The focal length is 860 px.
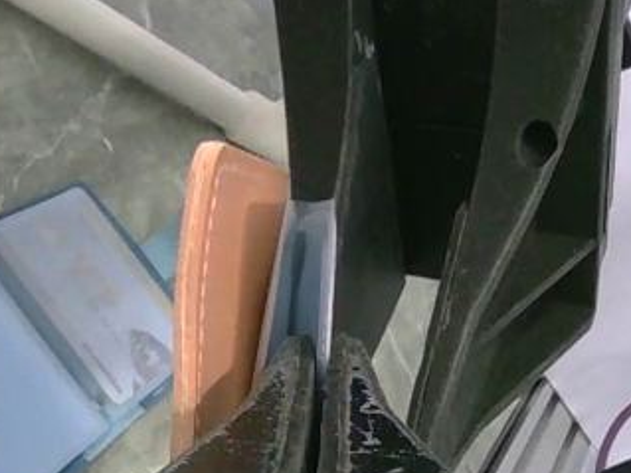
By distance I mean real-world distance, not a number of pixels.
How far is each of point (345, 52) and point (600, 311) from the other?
541 mm

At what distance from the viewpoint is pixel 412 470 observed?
3.37 inches

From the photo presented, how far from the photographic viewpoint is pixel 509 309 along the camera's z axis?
188 mm

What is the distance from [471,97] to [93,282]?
0.22m

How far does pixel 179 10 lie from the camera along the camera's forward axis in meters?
0.58

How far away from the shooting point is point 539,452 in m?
0.63

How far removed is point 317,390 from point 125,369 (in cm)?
26.1

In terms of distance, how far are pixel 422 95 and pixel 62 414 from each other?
0.641 feet

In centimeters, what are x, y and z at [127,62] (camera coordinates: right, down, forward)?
(-10.2, -9.6, 47.9)

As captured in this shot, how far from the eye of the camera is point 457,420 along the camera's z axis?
180 mm

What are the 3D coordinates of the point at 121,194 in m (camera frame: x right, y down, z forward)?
(-0.096, -0.021, 0.435)

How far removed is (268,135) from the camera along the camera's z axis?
0.54 m

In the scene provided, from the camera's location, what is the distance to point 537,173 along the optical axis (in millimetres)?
174

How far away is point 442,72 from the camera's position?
203 mm

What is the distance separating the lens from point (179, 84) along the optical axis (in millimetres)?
498

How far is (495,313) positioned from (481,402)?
22 millimetres

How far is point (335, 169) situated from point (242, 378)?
0.08m

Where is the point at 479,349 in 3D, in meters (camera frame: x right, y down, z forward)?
(0.036, 0.025, 0.184)
